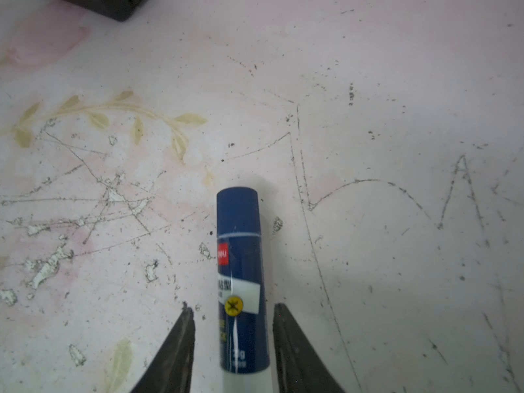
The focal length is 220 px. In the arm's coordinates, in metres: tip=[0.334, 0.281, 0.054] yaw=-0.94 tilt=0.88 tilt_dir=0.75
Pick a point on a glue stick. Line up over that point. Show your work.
Glue stick: pixel (238, 271)
Spot straight below the gripper: (236, 315)
Error right in the image: about 0.001 m
Error up in the image: about 0.018 m
Image right, in the arm's axes = (cos(yaw), sin(yaw)) = (cos(-0.94), sin(-0.94)) = (0.590, -0.808)
Image up, in the arm's axes = (-sin(yaw), cos(yaw)) = (0.808, 0.590)
Move = error right * image right + error up * image up = 0.001 * (0.590, -0.808) + 0.018 * (0.808, 0.590) = (0.015, 0.010) m
New position = tip + move = (0.334, 0.281) + (0.015, 0.010) = (0.349, 0.291) m
Length of the move = sqrt(0.015^2 + 0.010^2) = 0.018 m
Already lined up (within 0.02 m)? 0.018 < 0.02, so yes
